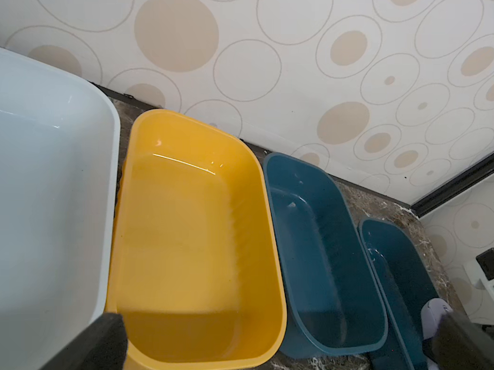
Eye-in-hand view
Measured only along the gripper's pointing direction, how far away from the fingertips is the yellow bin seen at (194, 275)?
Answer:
around 180 millimetres
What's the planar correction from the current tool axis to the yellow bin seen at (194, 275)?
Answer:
87 millimetres left and 173 millimetres down
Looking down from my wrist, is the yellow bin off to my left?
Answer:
yep
